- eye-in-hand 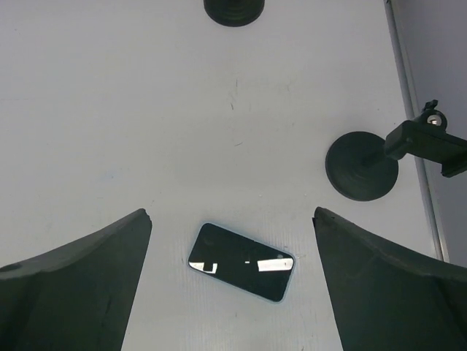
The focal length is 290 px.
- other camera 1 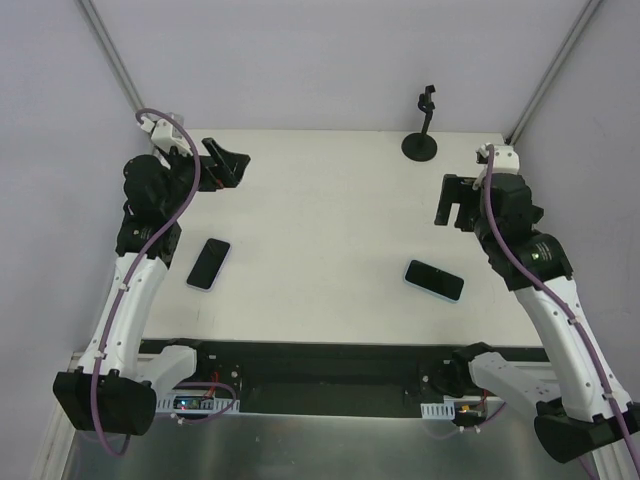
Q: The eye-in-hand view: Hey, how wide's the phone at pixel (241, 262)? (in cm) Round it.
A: 7
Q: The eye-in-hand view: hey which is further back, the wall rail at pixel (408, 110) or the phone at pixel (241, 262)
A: wall rail
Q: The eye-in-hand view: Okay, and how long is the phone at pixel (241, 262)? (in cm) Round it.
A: 15
